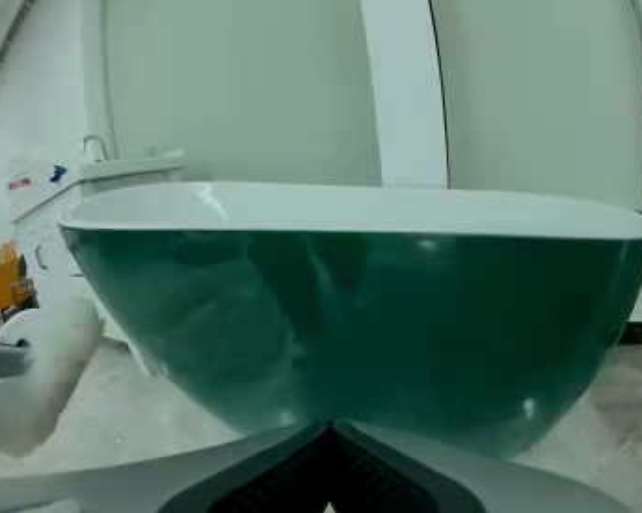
[INFO] viewer distance to the point at column 322, row 80: 96 cm.
[INFO] line length the point at column 239, row 145 to the point at column 337, row 248: 106 cm.
[INFO] distance to the point at column 133, row 170 minus distance to the point at column 79, row 255: 50 cm.
[INFO] closest to lens, the point at column 337, row 248 or the point at column 529, row 101: The point at column 337, row 248.
[INFO] farther one between the point at column 536, row 114 and the point at column 239, row 145: The point at column 239, row 145.
